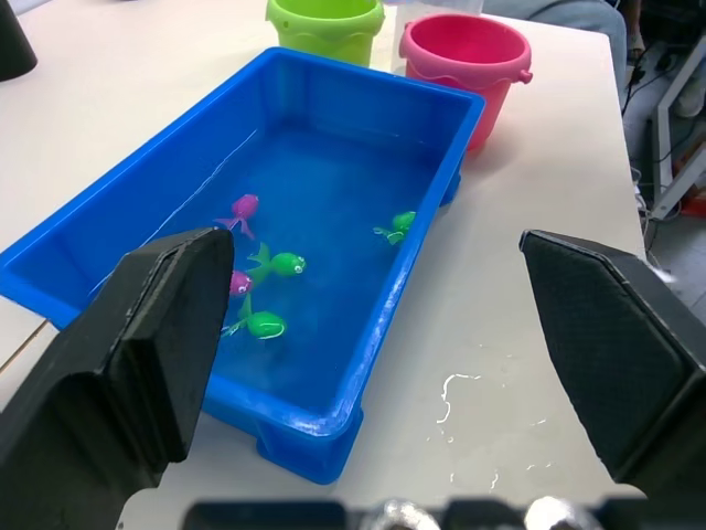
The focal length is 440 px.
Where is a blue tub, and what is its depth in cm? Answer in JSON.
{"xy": [292, 102], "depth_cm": 40.2}
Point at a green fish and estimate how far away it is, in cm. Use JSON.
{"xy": [263, 325], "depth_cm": 25.3}
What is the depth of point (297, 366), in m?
0.247
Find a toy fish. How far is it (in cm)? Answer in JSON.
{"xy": [244, 209], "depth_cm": 32.1}
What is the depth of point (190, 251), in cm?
7.4
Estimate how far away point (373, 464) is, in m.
0.231
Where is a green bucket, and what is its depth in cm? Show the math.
Position in the image: (329, 28)
Edges: (278, 33), (376, 33)
Apparent span = 376 - 278 = 98 px
Real span ~ 9.5 cm
Depth = focal length * real span / apparent span = 440 * 9.5 / 98 = 42.7 cm
